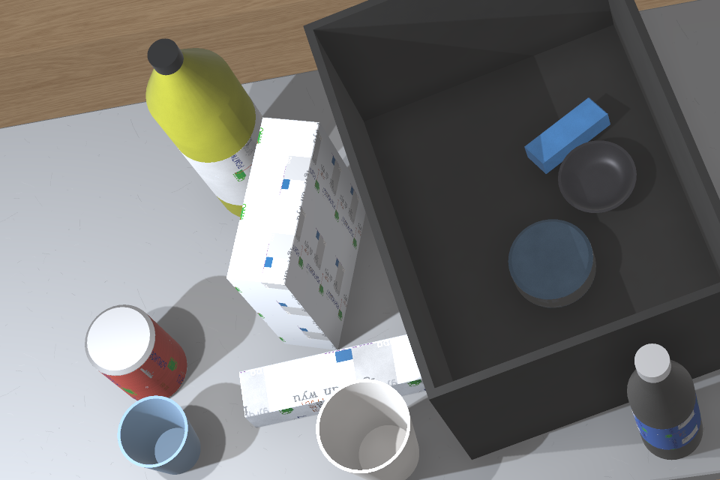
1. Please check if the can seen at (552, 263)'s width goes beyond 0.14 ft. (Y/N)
Y
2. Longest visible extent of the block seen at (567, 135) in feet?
0.3 ft
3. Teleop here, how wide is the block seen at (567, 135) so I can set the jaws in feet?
0.1 ft
